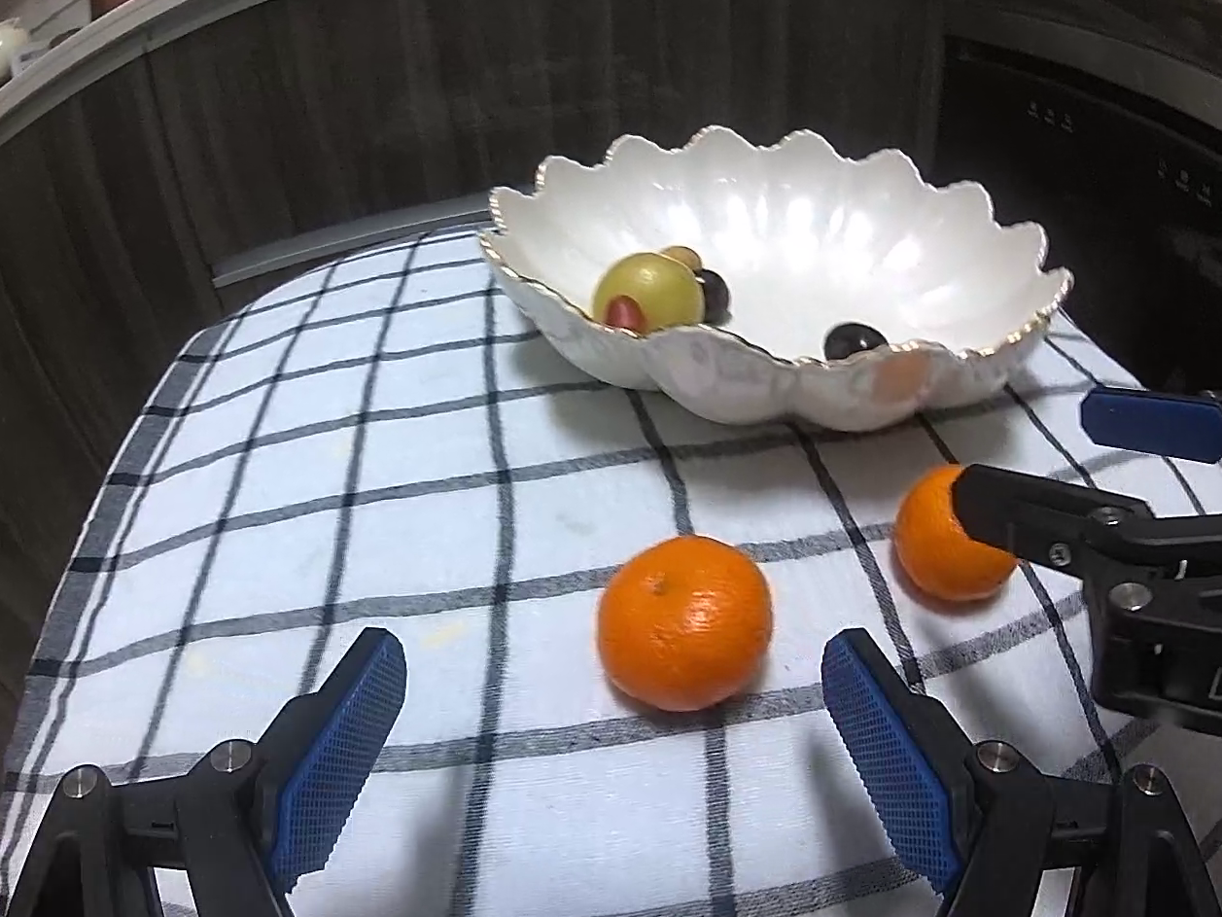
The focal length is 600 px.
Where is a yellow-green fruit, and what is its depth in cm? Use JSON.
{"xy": [660, 284], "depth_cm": 23.6}
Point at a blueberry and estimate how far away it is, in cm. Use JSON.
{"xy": [850, 336], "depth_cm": 23.4}
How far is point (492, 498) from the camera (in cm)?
21.6
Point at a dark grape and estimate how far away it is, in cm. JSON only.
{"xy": [715, 288], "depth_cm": 27.4}
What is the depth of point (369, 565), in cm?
19.5
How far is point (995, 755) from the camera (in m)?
0.068
